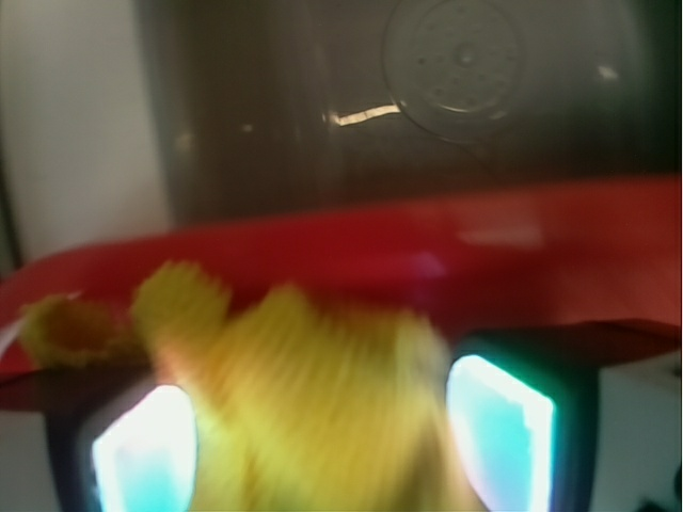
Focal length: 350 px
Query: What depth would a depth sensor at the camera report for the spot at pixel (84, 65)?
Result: It's 8.6 cm away.
